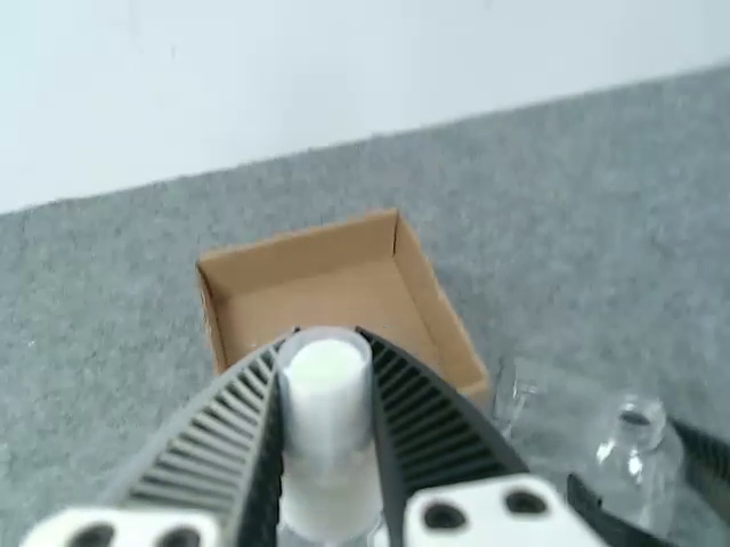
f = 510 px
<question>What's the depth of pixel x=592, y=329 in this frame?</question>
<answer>443 mm</answer>
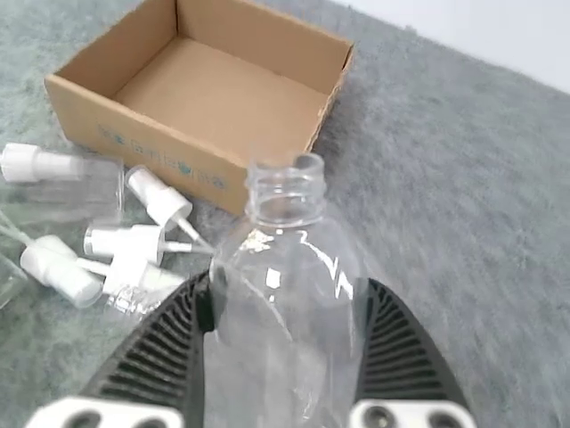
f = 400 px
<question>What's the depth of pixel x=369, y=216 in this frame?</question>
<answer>300 mm</answer>
